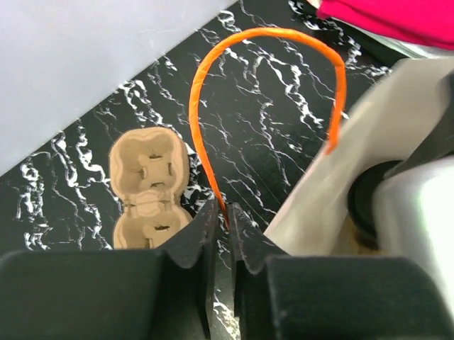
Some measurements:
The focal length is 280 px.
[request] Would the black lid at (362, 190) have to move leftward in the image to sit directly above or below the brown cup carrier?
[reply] yes
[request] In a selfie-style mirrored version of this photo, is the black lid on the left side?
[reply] yes
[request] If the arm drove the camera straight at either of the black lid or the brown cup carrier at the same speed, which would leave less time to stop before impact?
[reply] the black lid
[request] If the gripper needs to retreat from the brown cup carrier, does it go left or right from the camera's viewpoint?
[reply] right
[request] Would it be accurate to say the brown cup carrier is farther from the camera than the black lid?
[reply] yes
